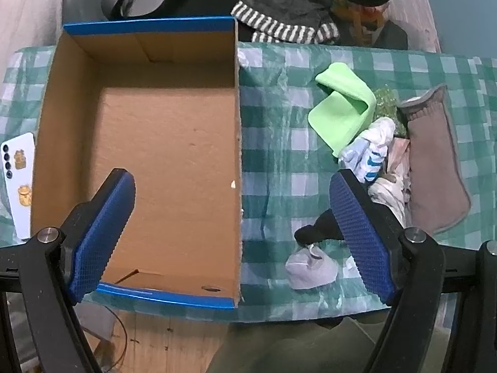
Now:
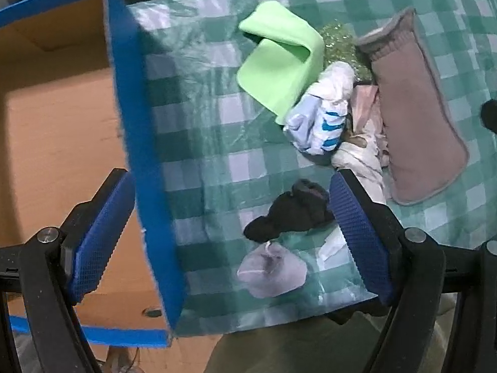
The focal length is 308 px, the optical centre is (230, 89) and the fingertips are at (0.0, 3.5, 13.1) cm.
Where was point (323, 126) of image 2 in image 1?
[368, 161]
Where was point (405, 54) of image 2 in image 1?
[433, 119]
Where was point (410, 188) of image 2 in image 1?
[422, 222]
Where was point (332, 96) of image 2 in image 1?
[378, 141]
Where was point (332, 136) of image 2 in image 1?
[373, 170]
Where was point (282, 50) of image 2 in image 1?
[346, 102]
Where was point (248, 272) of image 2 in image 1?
[295, 264]
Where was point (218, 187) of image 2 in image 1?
[279, 197]
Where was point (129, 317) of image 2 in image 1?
[193, 289]
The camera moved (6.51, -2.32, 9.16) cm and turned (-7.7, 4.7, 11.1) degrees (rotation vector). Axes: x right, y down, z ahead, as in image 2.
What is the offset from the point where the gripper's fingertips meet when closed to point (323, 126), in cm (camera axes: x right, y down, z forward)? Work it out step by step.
Same point in image 1: (368, 161)
Lens distortion: too large to triangulate
Estimated depth ≈ 26.9 cm
Right of the camera ≈ 8.4 cm
Down from the camera ≈ 3.3 cm
Offset = (right, down, depth) - fingertips = (8.4, 3.3, 26.9) - (0.0, 3.5, 13.1) = (8.4, -0.2, 13.8) cm
Between the fingers? no
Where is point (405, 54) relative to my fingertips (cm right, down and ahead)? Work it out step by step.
Same point in image 1: (433, 119)
Lens distortion: too large to triangulate
Estimated depth ≈ 27.3 cm
Right of the camera ≈ 17.5 cm
Down from the camera ≈ -3.5 cm
Offset = (right, down, depth) - fingertips = (17.5, -3.5, 27.3) - (0.0, 3.5, 13.1) = (17.5, -7.0, 14.2) cm
Between the fingers? no
